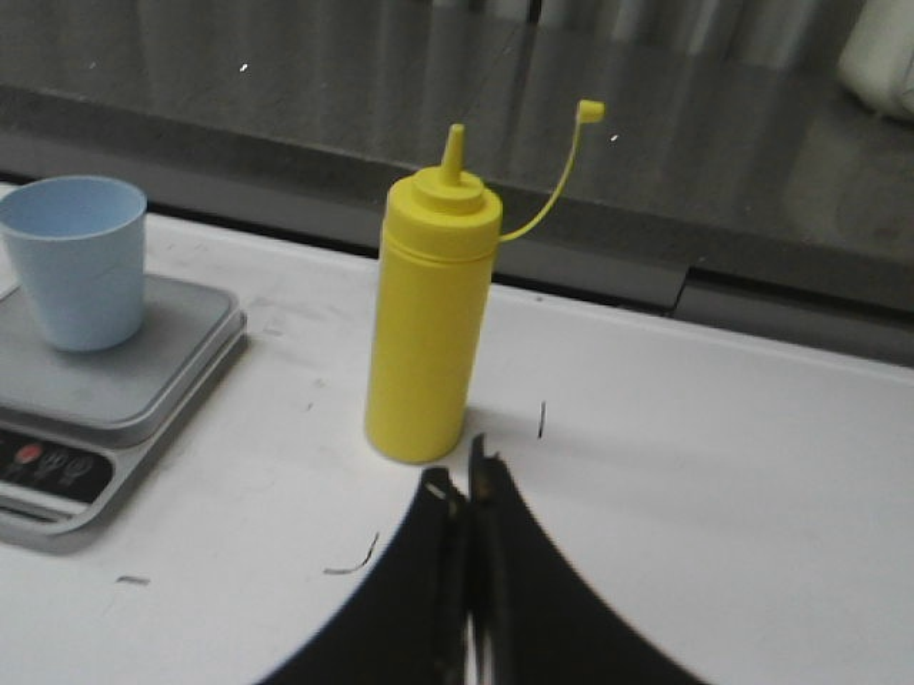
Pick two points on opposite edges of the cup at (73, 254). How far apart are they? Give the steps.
True span ≈ 10.5 cm
Endpoints: (73, 176), (73, 351)
Span in the image = 351 − 176 = 175 px
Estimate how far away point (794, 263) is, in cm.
56.5
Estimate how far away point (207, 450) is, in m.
0.423
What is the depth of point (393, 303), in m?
0.372
